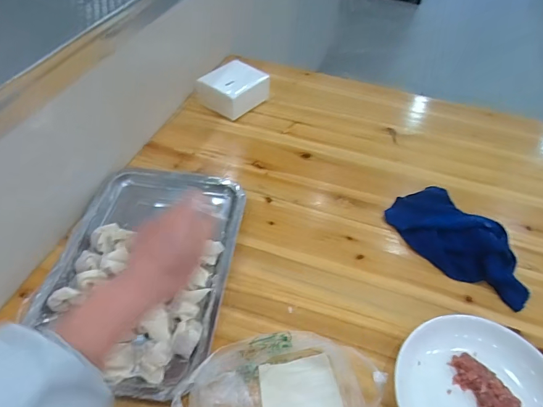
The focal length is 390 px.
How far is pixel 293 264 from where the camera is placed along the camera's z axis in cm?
51.1

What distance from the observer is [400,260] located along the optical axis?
52.4 cm

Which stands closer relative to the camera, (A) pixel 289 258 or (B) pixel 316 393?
(B) pixel 316 393

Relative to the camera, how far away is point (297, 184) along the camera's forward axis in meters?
0.612

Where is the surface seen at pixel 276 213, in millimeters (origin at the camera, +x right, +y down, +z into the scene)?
(8, 15, 569)

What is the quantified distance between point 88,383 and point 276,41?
2.324 m

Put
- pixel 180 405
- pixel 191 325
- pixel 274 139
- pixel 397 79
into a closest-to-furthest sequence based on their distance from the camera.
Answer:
pixel 180 405 < pixel 191 325 < pixel 274 139 < pixel 397 79

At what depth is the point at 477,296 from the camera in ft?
1.629

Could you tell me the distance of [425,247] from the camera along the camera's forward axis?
0.536m

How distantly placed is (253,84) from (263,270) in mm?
370

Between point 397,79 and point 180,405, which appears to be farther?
point 397,79

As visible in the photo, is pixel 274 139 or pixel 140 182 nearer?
pixel 140 182

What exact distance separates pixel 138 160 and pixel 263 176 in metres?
0.201

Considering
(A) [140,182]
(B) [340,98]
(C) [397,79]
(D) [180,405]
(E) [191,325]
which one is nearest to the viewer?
(D) [180,405]

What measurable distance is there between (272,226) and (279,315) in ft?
0.437

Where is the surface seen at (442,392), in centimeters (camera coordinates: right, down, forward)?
(17.9, 19.7, 40.5)

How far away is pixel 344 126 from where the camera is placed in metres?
0.708

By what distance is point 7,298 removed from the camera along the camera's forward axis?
47.2 centimetres

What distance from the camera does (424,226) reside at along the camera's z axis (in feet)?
1.776

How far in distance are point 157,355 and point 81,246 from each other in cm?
18.5

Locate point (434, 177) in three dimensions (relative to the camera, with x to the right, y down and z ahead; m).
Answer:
(0.270, -0.043, 0.644)

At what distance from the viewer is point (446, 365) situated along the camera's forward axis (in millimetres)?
424

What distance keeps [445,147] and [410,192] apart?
0.543 ft
